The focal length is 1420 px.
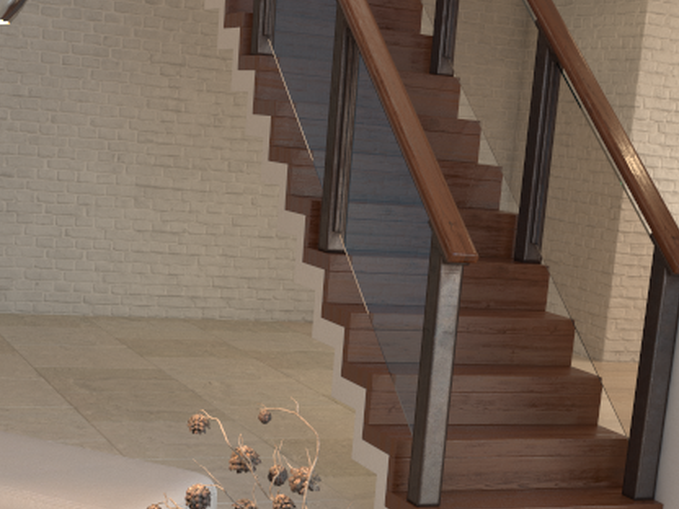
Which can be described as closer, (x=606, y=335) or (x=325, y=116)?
(x=606, y=335)

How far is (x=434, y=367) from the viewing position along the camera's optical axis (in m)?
4.79

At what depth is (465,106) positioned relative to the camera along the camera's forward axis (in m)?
10.8

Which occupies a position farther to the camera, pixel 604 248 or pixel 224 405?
pixel 224 405

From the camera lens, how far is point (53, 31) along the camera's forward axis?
31.5 ft

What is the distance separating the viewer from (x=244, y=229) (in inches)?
403

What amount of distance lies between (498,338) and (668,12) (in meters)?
4.55

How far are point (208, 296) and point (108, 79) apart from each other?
5.27ft

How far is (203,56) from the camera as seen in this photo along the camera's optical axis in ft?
32.8

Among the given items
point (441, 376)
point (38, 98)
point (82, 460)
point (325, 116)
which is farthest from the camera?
point (38, 98)

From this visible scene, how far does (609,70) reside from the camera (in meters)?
9.81

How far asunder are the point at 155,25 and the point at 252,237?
1.56 m

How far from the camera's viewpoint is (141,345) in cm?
880

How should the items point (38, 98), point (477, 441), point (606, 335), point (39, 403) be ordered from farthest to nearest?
point (38, 98), point (39, 403), point (606, 335), point (477, 441)

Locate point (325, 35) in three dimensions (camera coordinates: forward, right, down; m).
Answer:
(5.89, -0.05, -0.86)

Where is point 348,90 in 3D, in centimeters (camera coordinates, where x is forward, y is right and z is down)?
(563, 4, -62)

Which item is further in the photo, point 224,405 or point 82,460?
point 224,405

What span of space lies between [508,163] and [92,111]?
13.9ft

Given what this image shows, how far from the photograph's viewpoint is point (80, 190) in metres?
9.77

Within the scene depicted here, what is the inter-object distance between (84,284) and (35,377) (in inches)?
95.5

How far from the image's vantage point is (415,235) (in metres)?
5.03

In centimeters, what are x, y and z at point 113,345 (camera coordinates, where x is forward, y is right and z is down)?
(872, -137, 56)

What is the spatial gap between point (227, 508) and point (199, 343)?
390cm
